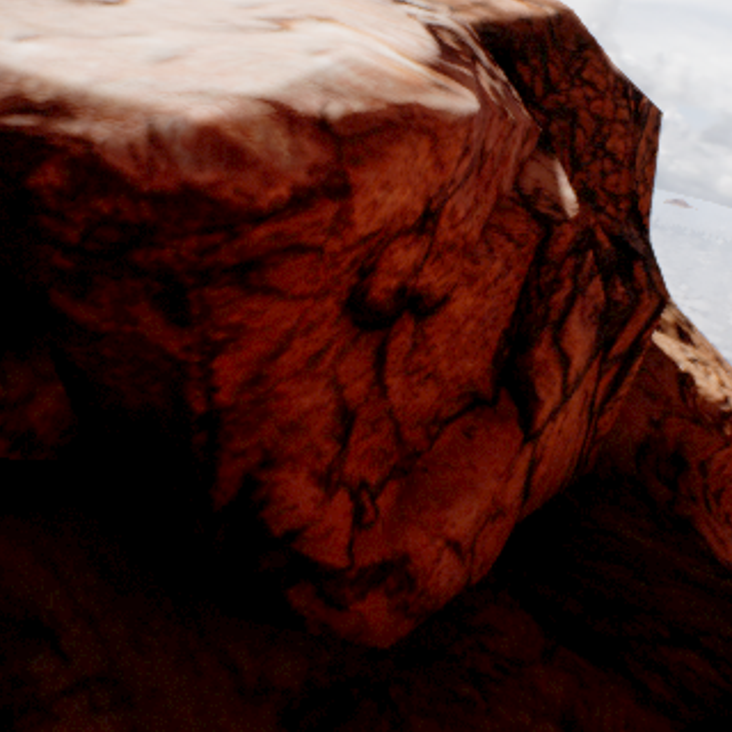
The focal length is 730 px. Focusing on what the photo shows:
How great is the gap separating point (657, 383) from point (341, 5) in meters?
12.7

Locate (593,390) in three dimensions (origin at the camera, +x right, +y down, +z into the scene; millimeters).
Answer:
(3731, 307, 12019)

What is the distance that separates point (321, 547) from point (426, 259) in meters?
2.90

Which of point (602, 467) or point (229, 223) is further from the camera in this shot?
point (602, 467)

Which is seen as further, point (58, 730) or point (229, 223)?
point (58, 730)

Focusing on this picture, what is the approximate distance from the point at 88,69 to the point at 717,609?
34.0 feet

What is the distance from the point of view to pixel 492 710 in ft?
26.2

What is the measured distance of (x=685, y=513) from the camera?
51.1 ft

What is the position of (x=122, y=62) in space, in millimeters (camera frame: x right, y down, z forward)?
(-1995, -2499, 5749)

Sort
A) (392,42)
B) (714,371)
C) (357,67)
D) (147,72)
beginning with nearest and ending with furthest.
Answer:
(147,72) → (357,67) → (392,42) → (714,371)

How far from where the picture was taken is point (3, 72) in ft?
18.8

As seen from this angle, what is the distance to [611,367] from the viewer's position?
40.6ft

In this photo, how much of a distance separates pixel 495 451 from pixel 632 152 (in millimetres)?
6247

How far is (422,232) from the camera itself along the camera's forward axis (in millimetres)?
6685

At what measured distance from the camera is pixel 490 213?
8461 millimetres

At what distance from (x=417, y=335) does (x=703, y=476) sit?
12676mm

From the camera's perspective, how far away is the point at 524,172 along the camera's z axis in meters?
9.62

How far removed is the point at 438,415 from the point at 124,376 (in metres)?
3.84

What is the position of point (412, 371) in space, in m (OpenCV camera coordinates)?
(0.52, 0.00, 8.02)

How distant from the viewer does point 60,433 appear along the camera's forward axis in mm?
6886

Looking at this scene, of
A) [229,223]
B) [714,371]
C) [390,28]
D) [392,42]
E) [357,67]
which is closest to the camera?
[229,223]

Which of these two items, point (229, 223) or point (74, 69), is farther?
point (74, 69)

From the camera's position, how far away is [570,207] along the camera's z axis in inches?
372
